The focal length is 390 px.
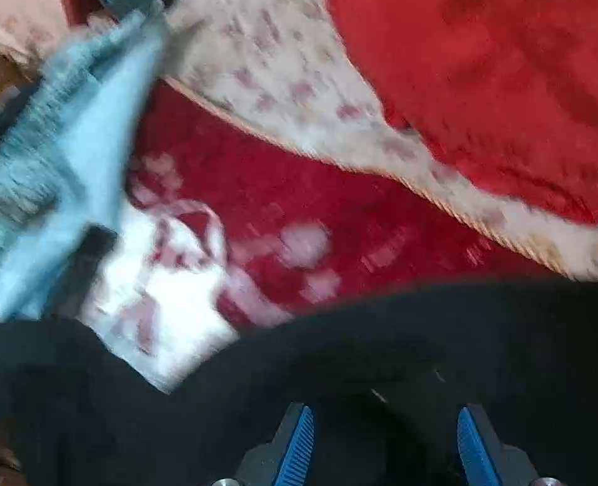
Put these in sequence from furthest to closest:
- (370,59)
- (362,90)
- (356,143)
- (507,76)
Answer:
(362,90) → (356,143) → (370,59) → (507,76)

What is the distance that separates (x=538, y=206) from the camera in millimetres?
232

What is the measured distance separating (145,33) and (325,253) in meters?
0.456

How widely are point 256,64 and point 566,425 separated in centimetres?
51.7

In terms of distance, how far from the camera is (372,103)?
1.296 feet

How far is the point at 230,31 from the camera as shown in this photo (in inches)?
19.71

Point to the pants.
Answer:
[563,373]

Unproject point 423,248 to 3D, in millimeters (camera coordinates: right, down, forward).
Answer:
(70, 2, 209)

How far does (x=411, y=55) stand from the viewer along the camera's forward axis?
23.5 centimetres

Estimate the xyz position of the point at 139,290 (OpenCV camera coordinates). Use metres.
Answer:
(-0.135, 0.034, 0.301)

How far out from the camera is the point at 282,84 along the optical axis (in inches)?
18.21

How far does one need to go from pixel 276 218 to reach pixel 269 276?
58 millimetres

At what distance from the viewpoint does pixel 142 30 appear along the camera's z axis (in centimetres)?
45.8

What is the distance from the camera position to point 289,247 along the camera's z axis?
0.762 ft

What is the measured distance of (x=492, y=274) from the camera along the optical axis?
18.3 cm

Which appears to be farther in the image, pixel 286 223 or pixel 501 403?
pixel 286 223

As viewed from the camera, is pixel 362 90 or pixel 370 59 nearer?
pixel 370 59

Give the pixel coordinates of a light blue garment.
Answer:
(51, 185)
